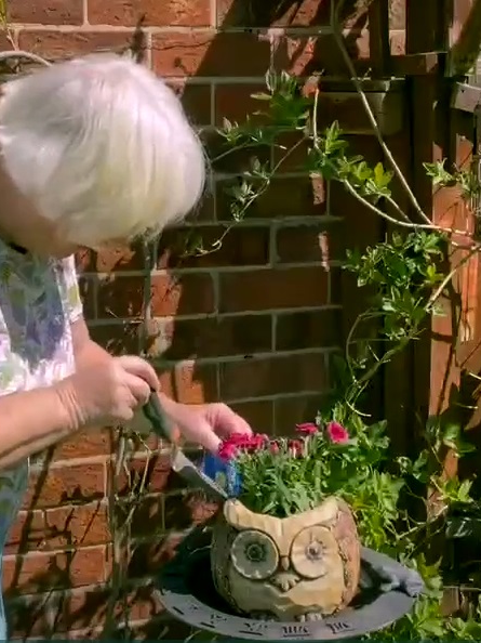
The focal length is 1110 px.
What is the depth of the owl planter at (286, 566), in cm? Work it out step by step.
Opposite edges: (210, 558), (360, 558)
Physical span ~ 24.6 cm
Span in pixels = 360 - 210 = 150 px
Distance = focal length * physical span / span in pixels = 1110 * 24.6 / 150 = 182.0 cm
